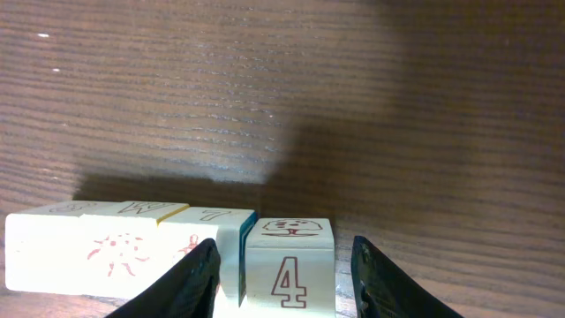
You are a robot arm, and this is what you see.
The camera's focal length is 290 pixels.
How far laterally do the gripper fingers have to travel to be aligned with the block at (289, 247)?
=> 0.3 cm to the right.
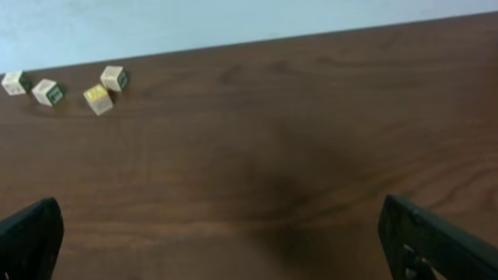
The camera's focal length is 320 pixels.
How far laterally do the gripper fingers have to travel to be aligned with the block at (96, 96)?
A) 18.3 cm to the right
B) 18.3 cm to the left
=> B
